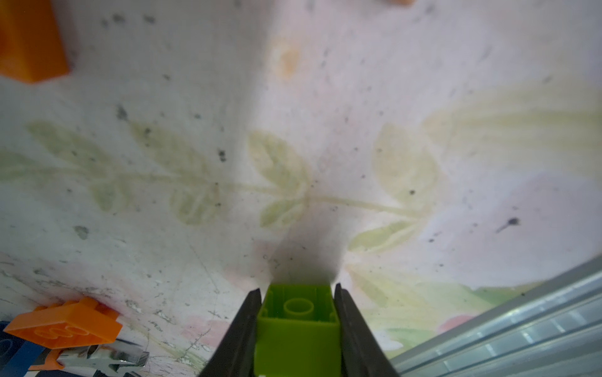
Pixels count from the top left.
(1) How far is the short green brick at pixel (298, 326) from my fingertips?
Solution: approx. 1.8 cm
